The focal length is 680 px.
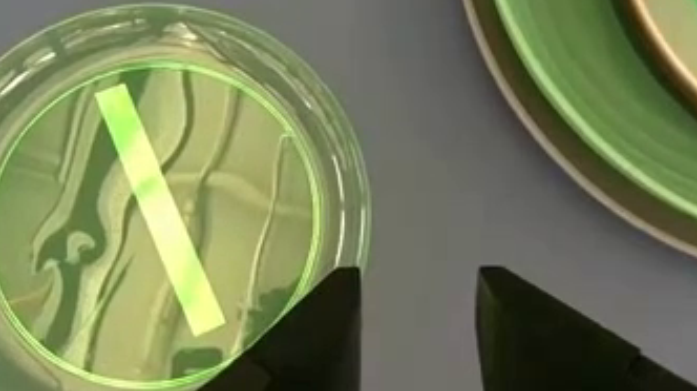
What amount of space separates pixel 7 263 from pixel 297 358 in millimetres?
202

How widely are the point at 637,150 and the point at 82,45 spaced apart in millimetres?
208

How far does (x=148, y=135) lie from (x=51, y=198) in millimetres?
41

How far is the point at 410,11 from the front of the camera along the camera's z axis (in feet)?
0.883

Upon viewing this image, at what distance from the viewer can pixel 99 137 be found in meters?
0.250

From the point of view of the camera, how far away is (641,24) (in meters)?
0.240

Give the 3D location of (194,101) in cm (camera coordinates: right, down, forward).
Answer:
(-5.8, -3.5, 25.5)

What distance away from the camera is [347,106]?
0.853 feet

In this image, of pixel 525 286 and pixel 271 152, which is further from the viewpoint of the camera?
pixel 271 152

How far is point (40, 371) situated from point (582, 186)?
0.200m

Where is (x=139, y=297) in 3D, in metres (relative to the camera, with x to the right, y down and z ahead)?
(-0.074, 0.036, 0.241)

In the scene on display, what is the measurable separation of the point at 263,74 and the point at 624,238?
151 mm

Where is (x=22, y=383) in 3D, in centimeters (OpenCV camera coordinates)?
(-11.1, 6.4, 23.2)

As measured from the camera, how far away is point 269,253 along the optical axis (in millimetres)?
248

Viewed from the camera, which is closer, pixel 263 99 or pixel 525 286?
pixel 525 286

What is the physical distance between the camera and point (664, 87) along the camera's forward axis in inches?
9.55

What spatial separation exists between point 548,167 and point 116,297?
0.167 meters

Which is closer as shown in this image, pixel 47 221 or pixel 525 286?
pixel 525 286

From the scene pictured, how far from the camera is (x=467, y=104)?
0.263 metres

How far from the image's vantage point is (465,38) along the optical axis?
268 millimetres

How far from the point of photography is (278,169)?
253 millimetres
